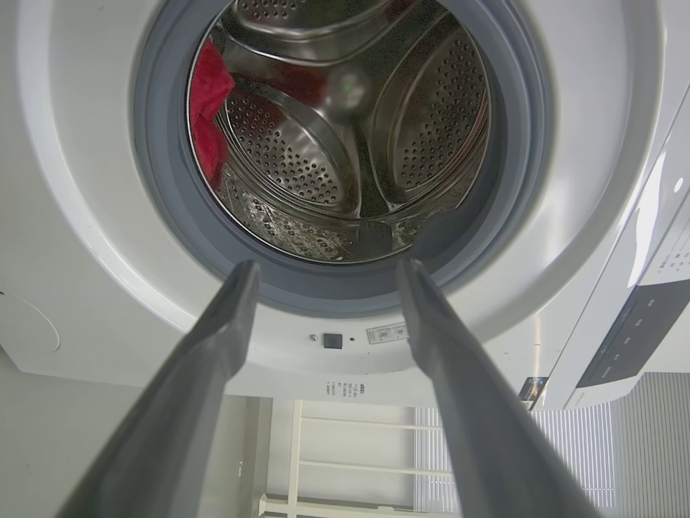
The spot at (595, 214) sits 30.0 centimeters from the camera.
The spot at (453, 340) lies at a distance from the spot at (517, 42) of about 25.6 centimeters.
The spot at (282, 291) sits 38.2 centimeters from the camera.
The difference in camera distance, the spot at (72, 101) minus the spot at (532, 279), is -7.3 centimeters.
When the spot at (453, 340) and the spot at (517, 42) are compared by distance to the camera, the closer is the spot at (453, 340).
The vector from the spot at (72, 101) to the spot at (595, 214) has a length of 45.0 centimeters.
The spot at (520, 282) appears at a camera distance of 35.1 centimeters.
